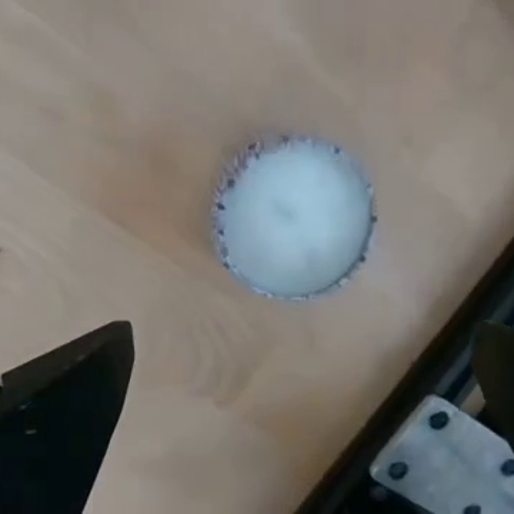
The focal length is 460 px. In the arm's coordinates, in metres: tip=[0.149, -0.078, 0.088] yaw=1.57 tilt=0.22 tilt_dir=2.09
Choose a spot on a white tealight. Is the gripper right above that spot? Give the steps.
White tealight: at (296, 214)
Going straight down, the gripper lands at: (250, 266)
Offset right in the image ≈ 0.017 m
Offset up in the image ≈ 0.019 m
Image right, in the arm's axes = (cos(yaw), sin(yaw)) = (cos(1.57), sin(1.57)) = (0.001, 1.000)
Image up, in the arm's axes = (-sin(yaw), cos(yaw)) = (-1.000, 0.001)
Move = offset right * image right + offset up * image up = 0.017 * (0.001, 1.000) + 0.019 * (-1.000, 0.001) = (-0.019, 0.017) m
Goal = tip + move = (0.149, -0.078) + (-0.019, 0.017) = (0.130, -0.061) m
Length of the move = sqrt((-0.019)^2 + 0.017^2) = 0.025 m
Lined up (within 0.02 m)? 0.025 >= 0.02, so no
